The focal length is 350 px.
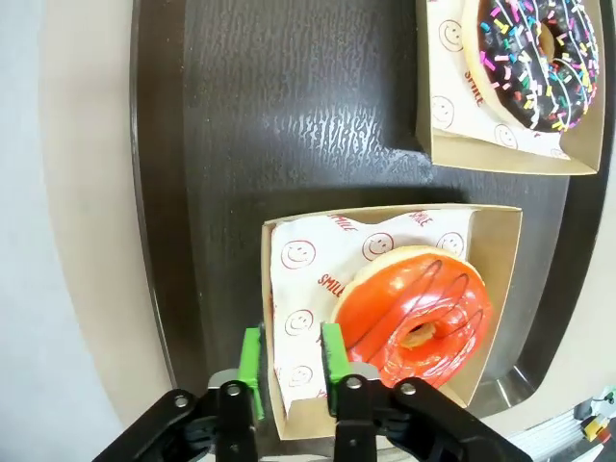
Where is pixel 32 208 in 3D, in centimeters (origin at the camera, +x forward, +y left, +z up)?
(16.4, 16.1, 1.8)

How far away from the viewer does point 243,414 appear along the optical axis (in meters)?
0.09

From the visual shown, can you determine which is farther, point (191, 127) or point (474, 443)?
point (191, 127)

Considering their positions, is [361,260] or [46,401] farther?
[46,401]

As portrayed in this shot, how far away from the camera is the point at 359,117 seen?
171 mm

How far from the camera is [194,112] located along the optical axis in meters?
0.16

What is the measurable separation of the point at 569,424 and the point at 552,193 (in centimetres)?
85.7

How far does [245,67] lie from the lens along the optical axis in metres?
0.16

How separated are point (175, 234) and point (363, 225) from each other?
0.323 feet

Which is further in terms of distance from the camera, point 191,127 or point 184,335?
point 184,335

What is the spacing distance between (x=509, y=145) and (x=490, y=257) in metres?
0.07

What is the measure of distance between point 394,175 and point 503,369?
21.0cm

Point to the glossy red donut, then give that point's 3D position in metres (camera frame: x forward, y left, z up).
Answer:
[414, 312], at (0.166, -0.056, -0.037)

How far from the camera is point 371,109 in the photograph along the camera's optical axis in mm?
170

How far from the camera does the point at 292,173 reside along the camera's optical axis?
0.18 metres

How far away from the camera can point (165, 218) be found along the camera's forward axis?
6.58 inches

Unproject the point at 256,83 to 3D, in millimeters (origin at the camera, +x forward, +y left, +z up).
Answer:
(160, 22, 76)

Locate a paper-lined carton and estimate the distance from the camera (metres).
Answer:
[491,250], 0.181 metres

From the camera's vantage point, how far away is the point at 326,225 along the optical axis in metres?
0.17
